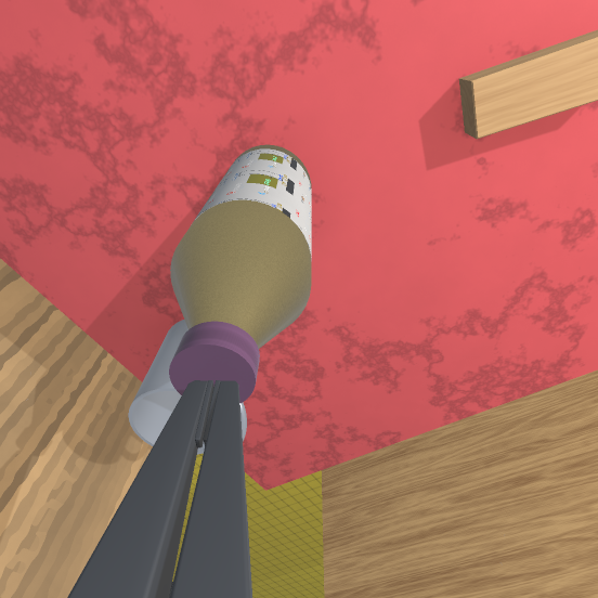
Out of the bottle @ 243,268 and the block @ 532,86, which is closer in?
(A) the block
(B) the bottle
(B)
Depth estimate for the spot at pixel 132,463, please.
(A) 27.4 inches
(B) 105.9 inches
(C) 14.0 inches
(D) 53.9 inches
(A)
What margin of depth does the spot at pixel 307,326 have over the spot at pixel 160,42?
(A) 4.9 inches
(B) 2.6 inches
(A)
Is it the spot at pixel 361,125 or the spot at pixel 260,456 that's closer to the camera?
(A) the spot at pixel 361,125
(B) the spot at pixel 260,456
(A)
